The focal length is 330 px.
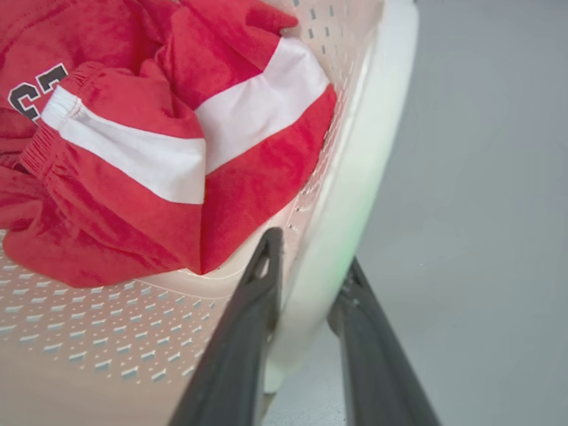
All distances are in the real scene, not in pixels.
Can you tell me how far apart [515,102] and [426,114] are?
0.10m

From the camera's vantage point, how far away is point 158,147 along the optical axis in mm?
176

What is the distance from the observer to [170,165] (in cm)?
17.9

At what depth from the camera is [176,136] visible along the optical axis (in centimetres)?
17.8

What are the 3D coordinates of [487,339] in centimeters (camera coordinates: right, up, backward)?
(20.2, -12.6, -30.9)

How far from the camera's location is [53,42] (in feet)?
0.63

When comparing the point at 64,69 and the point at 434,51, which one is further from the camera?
the point at 434,51

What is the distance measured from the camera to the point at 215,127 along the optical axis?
8.62 inches

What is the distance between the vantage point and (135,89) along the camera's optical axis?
7.07 inches

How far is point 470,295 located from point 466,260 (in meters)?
0.04

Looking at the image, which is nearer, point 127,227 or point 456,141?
point 127,227

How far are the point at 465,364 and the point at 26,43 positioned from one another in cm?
42.9

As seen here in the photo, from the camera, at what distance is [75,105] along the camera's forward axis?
0.18 m

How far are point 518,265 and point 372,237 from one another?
0.15 metres

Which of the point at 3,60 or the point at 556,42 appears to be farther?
the point at 556,42

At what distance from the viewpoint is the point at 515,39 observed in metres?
0.33

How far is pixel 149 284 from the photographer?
9.36 inches

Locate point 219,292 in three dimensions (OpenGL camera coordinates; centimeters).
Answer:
(-4.6, -5.7, -23.4)

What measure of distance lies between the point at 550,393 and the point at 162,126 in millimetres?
424

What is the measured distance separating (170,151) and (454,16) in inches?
12.98

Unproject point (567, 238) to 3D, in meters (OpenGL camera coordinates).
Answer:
(0.290, -0.026, -0.313)
